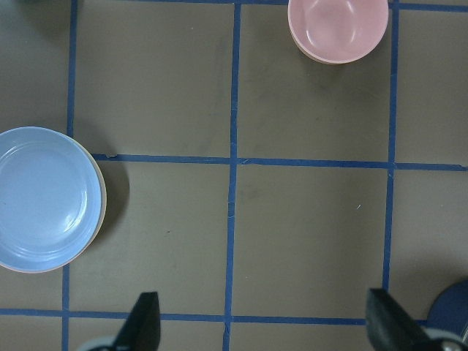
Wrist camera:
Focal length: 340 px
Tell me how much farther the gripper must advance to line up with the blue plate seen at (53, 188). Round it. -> roughly 35 cm
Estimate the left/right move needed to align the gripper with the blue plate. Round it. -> left by 28 cm
